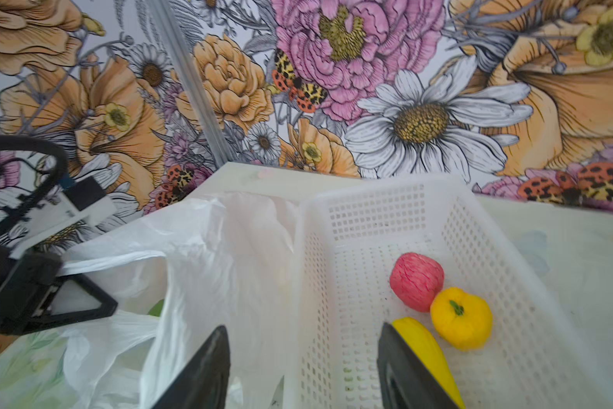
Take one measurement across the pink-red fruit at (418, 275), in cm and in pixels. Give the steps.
True size ≈ 6.7 cm
Opposite edges: (403, 302), (429, 258)
Size in pixels = √((429 - 403)² + (302 - 258)²) = 51 px
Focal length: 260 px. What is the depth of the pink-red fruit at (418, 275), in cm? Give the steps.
Distance from the camera = focal length · true size / size in pixels = 260 · 6.7 / 51 = 34.2 cm
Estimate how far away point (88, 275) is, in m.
0.279
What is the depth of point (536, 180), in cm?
47.5
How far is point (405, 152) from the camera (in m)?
0.578
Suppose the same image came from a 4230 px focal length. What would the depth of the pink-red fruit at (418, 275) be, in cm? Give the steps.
Distance from the camera = focal length · true size / size in pixels = 4230 · 6.7 / 51 = 555.7 cm
